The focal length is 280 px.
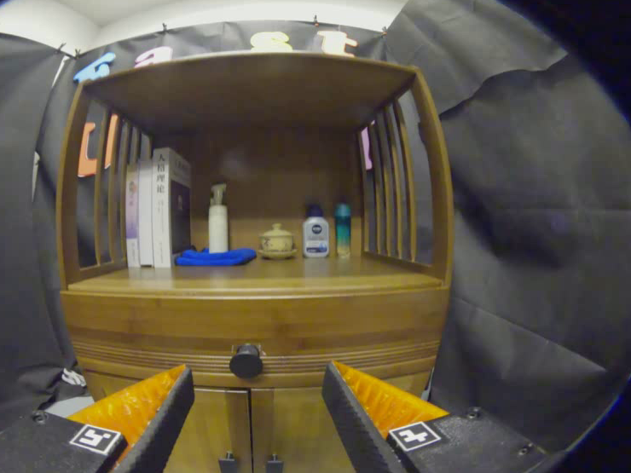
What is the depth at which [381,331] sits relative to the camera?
0.321m

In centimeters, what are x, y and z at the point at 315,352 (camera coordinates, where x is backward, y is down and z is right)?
(-30.6, 15.9, 0.6)

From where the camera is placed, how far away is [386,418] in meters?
0.084

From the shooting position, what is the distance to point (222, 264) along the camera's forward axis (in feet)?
1.601

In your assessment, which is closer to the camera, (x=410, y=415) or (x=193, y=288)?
(x=410, y=415)

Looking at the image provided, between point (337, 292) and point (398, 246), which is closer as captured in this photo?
point (337, 292)

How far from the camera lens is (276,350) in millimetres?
298

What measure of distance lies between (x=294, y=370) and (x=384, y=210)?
38.3cm

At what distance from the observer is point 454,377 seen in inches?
30.58

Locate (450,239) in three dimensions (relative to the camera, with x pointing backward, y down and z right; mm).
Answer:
(-333, 0, 181)

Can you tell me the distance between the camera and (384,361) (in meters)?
0.321

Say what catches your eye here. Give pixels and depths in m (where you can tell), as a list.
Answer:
- countertop stand books [157, 210]: 0.453 m
- round black knob [246, 361]: 0.254 m
- wooden countertop [302, 278]
- wooden cabinet [255, 316]: 0.295 m
- white pump bottle [217, 221]: 0.586 m
- saucer [276, 240]: 0.577 m

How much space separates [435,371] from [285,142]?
1050mm

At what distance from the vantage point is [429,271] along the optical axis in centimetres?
37.8

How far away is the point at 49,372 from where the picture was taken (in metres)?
0.584

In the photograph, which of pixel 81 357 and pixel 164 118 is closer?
pixel 81 357

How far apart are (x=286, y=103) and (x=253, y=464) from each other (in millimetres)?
772

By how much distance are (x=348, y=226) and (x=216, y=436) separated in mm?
568
